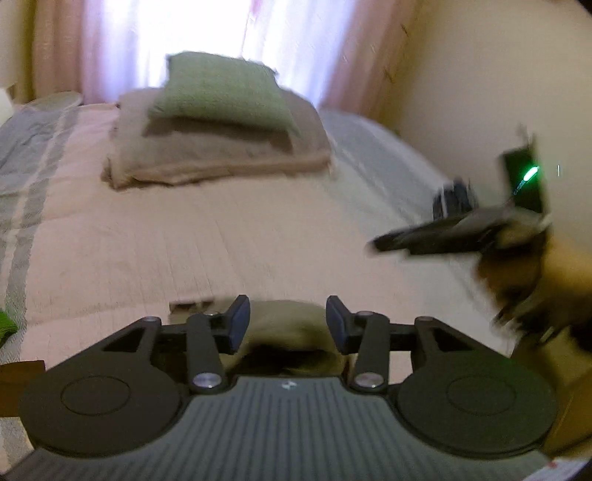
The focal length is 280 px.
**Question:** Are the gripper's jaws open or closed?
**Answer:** The gripper's jaws are open.

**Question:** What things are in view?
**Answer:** Bed, pillows, curtains, black gripper, crumpled olive cloth, blurry dark device with a green light

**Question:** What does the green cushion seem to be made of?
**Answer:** It seems to be made of woven fabric.

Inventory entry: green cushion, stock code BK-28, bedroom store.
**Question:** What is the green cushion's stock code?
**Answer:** The green cushion's stock code is BK-28.

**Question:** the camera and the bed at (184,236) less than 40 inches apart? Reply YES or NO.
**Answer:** YES

